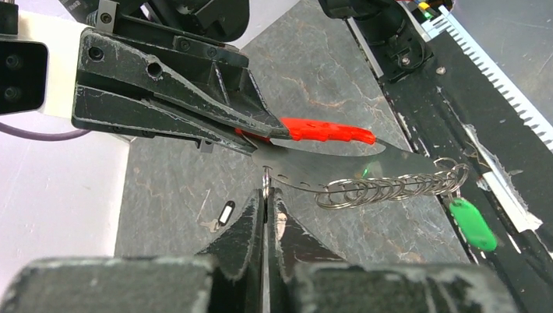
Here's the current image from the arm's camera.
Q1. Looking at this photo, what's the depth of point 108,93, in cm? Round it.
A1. 19 cm or so.

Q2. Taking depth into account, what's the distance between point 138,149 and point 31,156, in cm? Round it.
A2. Roughly 25 cm.

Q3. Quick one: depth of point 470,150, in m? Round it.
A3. Roughly 0.39 m.

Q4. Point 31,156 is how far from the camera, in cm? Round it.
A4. Maybe 78 cm.

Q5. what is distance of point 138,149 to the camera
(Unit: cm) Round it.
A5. Estimated at 95 cm.

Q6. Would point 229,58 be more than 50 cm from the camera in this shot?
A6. no

